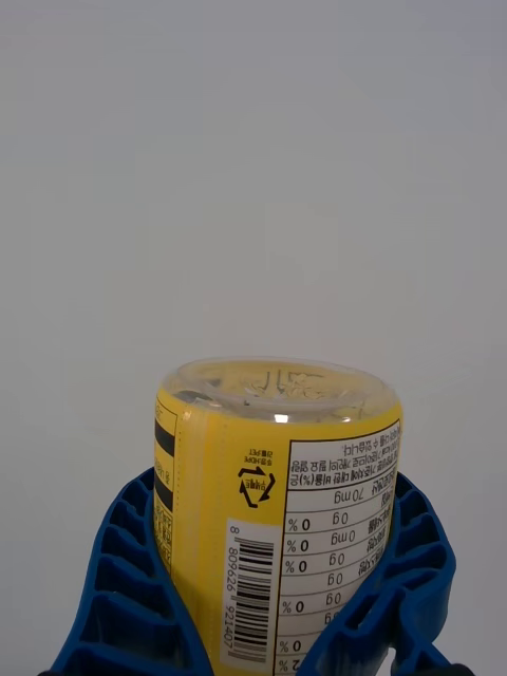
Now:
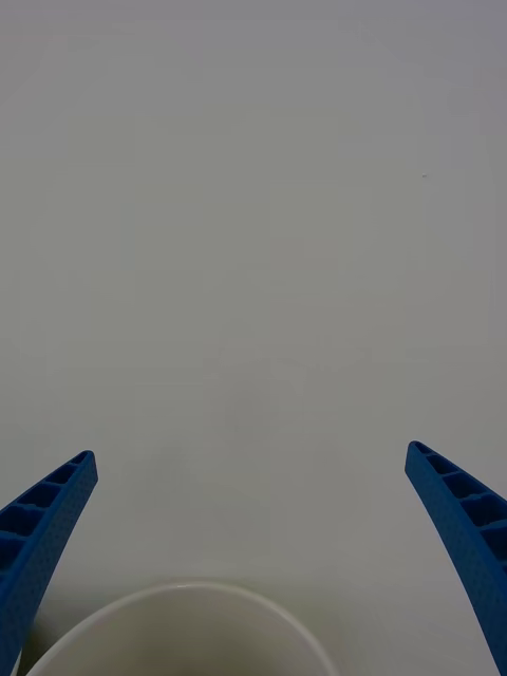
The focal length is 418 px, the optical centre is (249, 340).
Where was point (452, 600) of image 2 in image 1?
out of view
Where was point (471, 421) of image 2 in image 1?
out of view
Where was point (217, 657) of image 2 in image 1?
out of view
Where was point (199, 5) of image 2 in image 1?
out of view
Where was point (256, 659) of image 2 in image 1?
out of view
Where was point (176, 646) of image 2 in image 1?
out of view
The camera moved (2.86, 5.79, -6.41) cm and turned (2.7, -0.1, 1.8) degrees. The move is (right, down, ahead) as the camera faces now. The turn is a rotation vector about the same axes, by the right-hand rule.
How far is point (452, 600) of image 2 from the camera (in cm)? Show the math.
Match in image 1: out of view, so can't triangulate
Depth by eye ~ 34.2 cm
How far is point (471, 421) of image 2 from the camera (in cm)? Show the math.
Match in image 1: out of view, so can't triangulate
Depth by eye ~ 31.0 cm
